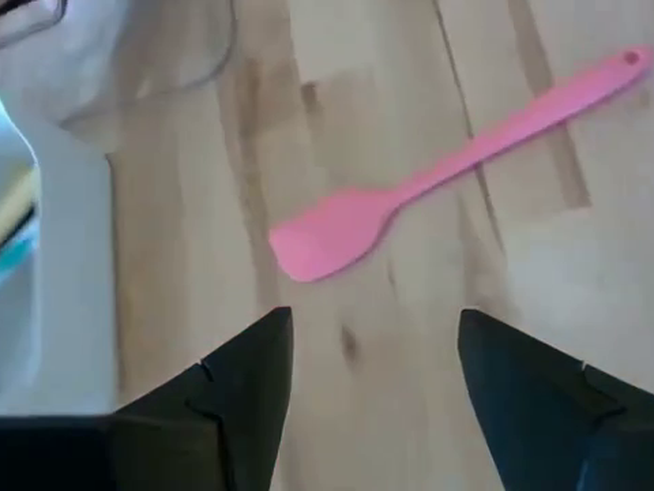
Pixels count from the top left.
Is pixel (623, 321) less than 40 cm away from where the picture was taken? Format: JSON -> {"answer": true}
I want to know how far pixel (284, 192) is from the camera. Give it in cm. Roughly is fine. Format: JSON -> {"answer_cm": 25}
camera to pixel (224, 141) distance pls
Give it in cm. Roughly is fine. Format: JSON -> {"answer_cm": 28}
